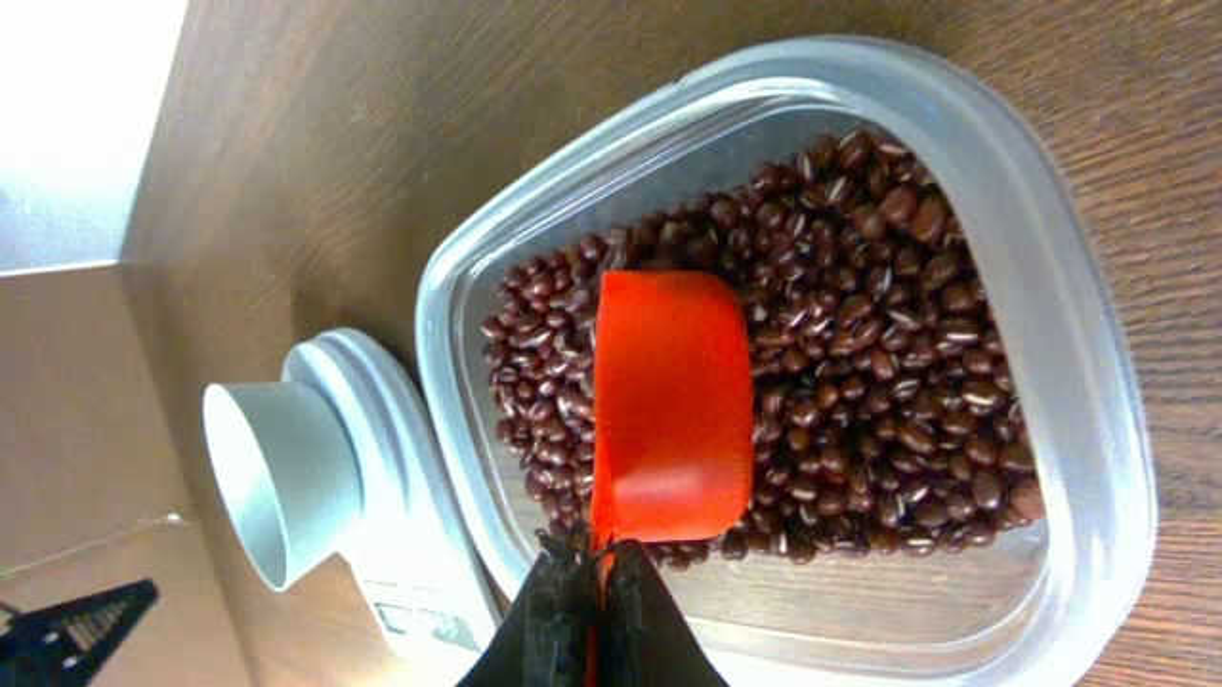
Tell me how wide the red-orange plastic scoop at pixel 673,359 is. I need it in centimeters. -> 3.2
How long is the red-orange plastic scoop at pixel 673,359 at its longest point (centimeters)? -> 5.7
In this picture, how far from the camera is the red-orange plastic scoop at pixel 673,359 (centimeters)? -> 12.4
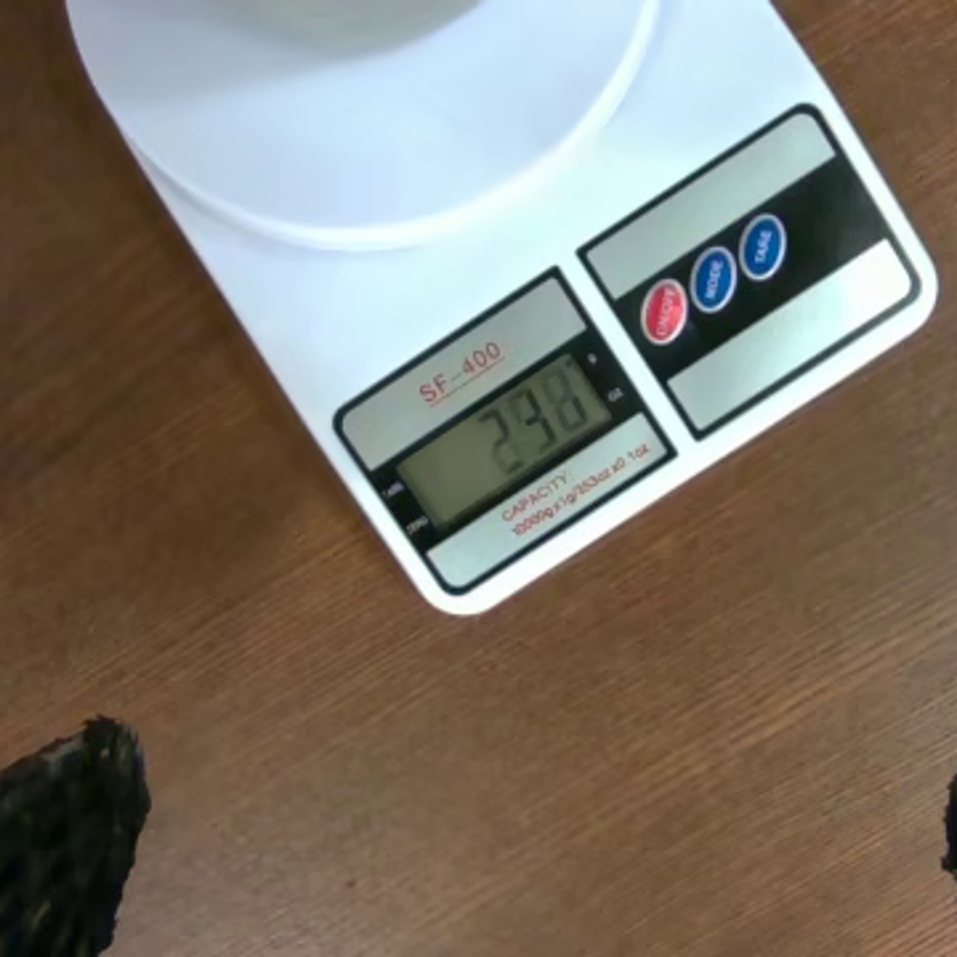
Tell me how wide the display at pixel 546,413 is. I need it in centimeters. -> 1.9
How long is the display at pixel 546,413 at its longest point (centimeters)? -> 5.1
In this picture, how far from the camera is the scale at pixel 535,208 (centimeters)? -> 21.0
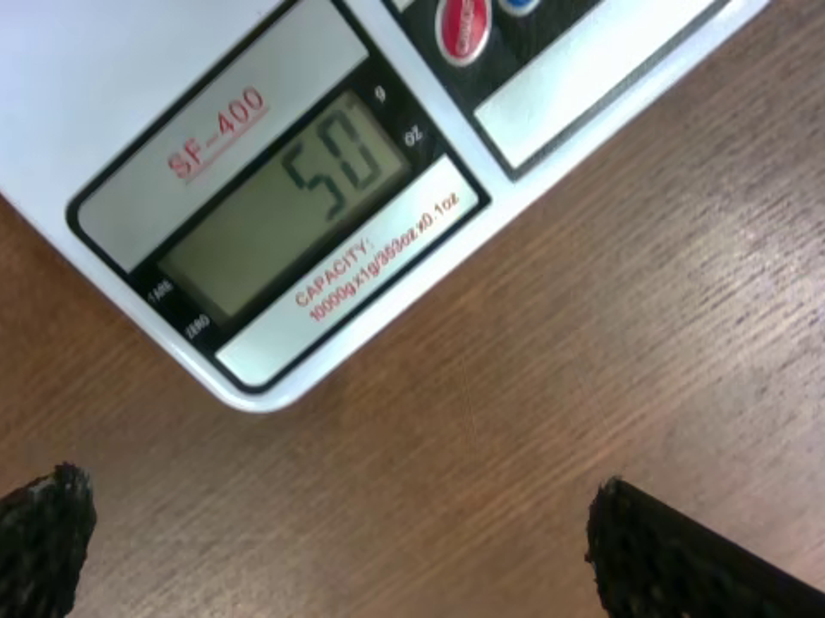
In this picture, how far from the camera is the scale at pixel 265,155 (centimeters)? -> 10.9
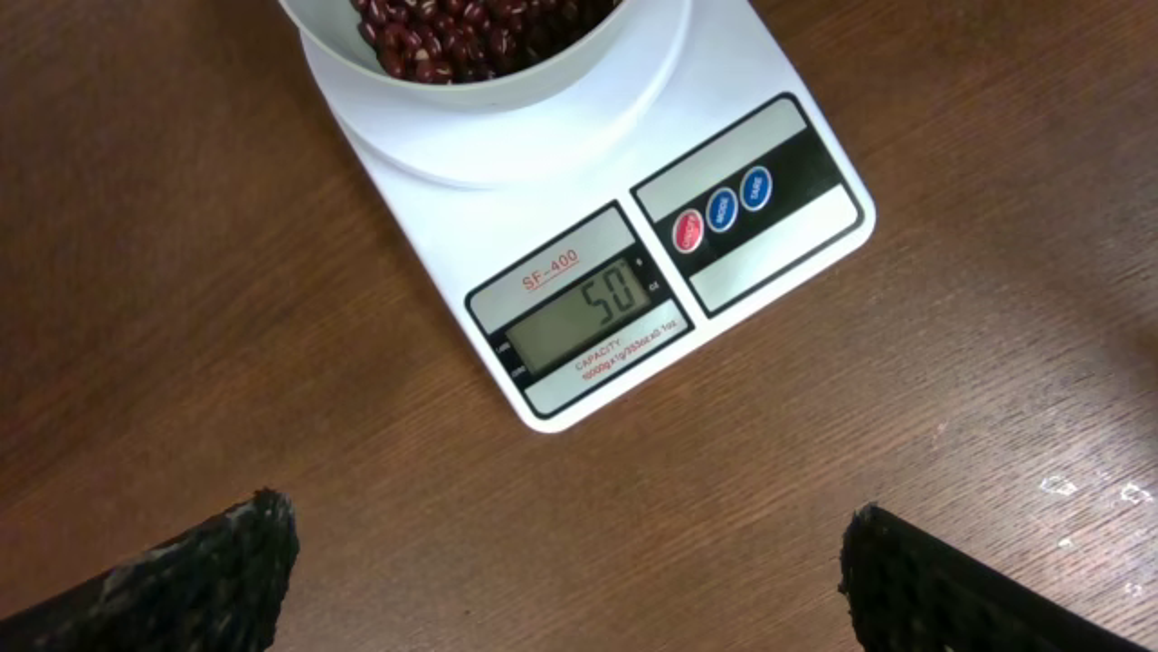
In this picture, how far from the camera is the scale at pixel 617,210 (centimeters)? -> 21.4
